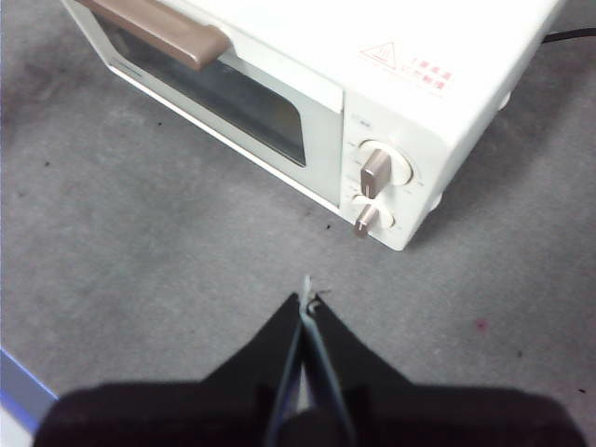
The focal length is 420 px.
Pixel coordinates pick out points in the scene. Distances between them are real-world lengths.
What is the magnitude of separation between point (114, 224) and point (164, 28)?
0.23m

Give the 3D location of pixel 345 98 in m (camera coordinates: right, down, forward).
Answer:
(0.021, -0.067, 0.228)

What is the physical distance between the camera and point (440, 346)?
0.36 meters

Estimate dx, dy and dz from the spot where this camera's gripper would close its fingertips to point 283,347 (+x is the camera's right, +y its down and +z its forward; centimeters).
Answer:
(-0.6, -0.2, -3.0)

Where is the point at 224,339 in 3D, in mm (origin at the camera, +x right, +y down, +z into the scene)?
(-71, 104, 371)

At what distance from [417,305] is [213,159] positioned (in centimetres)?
24.9

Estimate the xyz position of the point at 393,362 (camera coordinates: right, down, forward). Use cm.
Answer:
(7.4, 11.9, 35.7)

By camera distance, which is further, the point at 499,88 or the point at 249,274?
the point at 249,274

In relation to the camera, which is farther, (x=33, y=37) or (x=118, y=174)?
(x=33, y=37)

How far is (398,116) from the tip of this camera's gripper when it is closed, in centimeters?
13.0

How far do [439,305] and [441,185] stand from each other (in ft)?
0.46

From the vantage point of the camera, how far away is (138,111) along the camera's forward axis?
0.47 meters

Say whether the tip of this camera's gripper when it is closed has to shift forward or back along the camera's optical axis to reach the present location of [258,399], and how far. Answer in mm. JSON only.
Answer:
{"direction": "back", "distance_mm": 62}

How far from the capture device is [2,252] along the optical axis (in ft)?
1.35

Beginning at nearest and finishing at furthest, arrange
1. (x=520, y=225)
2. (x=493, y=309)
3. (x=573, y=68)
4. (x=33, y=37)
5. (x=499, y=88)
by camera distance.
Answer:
(x=499, y=88)
(x=493, y=309)
(x=520, y=225)
(x=573, y=68)
(x=33, y=37)

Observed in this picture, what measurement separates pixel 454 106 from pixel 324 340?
154mm

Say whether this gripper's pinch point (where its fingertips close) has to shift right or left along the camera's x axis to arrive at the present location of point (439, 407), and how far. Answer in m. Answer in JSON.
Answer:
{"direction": "right", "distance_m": 0.016}

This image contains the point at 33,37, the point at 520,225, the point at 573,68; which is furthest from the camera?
the point at 33,37

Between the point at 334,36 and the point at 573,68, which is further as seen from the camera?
the point at 573,68

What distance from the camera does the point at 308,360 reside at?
112mm

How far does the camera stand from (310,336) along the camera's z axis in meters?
0.11

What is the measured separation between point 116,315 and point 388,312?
0.806 feet

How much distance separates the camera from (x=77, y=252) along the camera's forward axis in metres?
0.41

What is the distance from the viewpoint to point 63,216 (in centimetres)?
42.3

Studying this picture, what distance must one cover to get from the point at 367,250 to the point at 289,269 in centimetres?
7.5

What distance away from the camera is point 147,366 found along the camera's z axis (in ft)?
1.20

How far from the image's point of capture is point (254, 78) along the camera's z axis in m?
0.28
